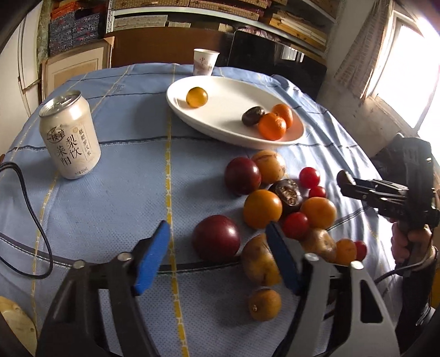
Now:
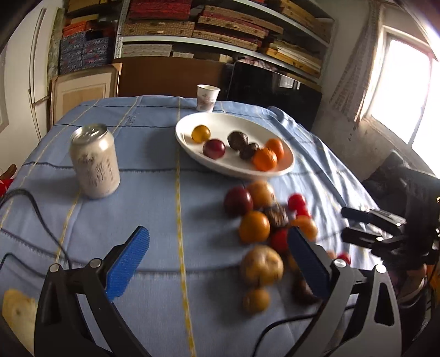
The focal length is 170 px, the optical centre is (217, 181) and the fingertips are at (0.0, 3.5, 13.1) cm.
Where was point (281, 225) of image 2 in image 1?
[295, 204]
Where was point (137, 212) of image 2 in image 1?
[120, 192]
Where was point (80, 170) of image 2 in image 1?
[51, 147]
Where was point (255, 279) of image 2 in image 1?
[261, 275]
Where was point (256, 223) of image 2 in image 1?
[265, 202]
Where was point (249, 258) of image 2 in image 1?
[253, 249]
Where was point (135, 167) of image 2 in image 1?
[119, 138]
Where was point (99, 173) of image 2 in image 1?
[71, 148]
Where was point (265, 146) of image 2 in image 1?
[272, 111]
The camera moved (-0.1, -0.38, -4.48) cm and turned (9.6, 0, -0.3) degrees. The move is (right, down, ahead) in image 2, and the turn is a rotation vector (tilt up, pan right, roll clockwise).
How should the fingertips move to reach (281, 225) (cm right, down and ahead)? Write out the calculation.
Match in image 1: (295, 204)
Lens distortion: small
Corrected for the turn = (295, 204) rotated by (-9.6, 0, 0.3) degrees = (298, 234)
Parallax in x = 298 − 281 = 17 px
Pixels from centre = 298 − 217 = 81 px
Depth = (focal length × move right − pixels from centre × move ahead) / parallax = (170 × (-0.1) − 81 × (-4.48)) / 17 = (-17 − (-362.88)) / 17 = 345.88 / 17 = 20.3 cm
Right of the camera ≈ 8.3 cm
Down from the camera ≈ 5.8 cm
Offset = (right, down, depth) − fingertips = (8.3, 5.8, 20.3) − (0.0, 3.5, 13.1) = (8.3, 2.3, 7.2) cm
Between the fingers? no
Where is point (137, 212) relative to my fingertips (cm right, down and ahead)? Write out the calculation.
Match in image 1: (120, 192)
Lens distortion: too large to triangulate
Depth ≈ 19.8 cm
Right of the camera ≈ -10.3 cm
Down from the camera ≈ 4.1 cm
Offset = (right, down, depth) − fingertips = (-10.3, 4.1, 19.8) − (0.0, 3.5, 13.1) = (-10.3, 0.6, 6.7) cm
Between the fingers? no
